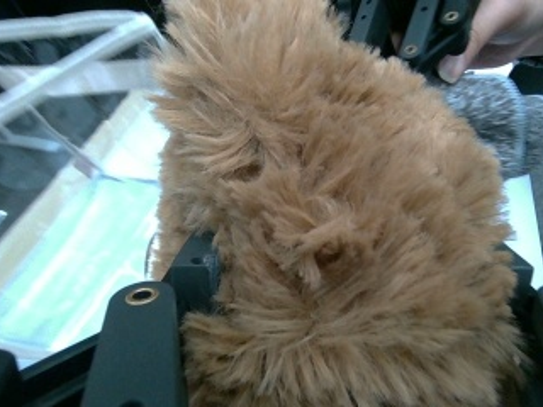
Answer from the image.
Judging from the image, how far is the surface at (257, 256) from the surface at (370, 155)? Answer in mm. About 34 millimetres.
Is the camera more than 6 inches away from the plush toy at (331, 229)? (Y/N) N.
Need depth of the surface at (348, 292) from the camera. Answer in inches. About 2.9 inches.
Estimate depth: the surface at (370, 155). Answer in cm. About 8.1 centimetres.
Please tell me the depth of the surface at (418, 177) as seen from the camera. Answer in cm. About 7.7 centimetres.
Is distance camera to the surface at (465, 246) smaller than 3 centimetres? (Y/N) N.
